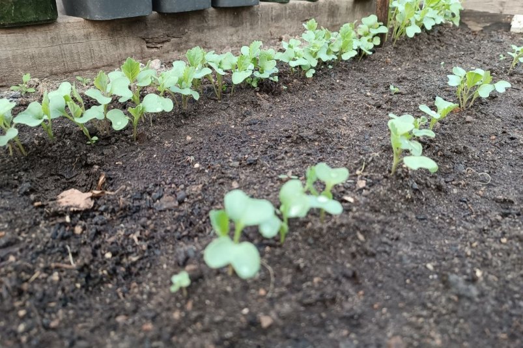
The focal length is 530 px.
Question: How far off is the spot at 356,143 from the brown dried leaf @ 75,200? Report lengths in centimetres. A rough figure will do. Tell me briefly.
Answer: The distance is about 26cm.

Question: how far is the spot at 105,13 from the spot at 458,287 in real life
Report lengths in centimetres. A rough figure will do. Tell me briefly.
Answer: It comes to 46cm.

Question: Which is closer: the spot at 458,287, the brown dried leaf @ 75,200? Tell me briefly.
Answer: The spot at 458,287 is closest.

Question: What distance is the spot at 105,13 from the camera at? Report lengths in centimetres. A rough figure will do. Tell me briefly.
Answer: Its depth is about 59cm.

